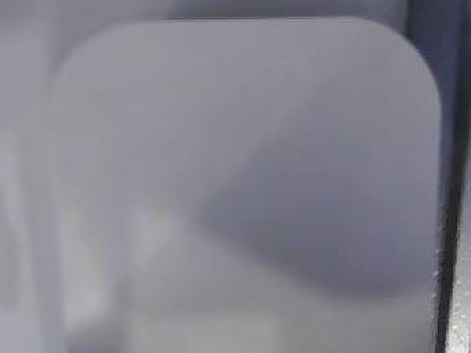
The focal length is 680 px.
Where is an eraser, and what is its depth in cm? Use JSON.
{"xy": [243, 309], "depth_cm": 11.9}
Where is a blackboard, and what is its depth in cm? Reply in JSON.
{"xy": [250, 280], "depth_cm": 11.7}
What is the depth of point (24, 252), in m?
0.15
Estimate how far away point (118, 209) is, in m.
0.11
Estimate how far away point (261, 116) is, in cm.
10.8
